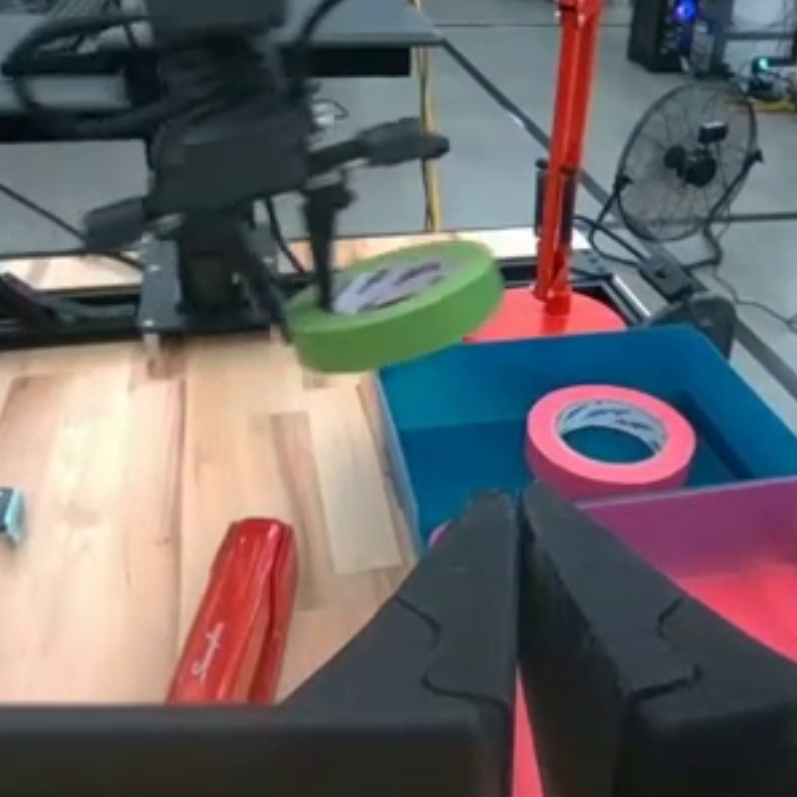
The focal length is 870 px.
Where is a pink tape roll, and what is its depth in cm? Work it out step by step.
Pixel: (581, 407)
Edges: (528, 442), (694, 442)
Apparent span = 694 - 528 = 166 px
Actual span ≈ 11.7 cm
Distance from the camera = focal length × actual span / apparent span = 870 × 11.7 / 166 = 61.3 cm
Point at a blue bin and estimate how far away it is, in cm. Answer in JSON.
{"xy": [461, 394], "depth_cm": 65.3}
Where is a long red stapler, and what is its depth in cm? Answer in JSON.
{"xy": [236, 640], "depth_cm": 41.6}
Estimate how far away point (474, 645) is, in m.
0.07
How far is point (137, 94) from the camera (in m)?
1.16
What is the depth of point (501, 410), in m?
0.67
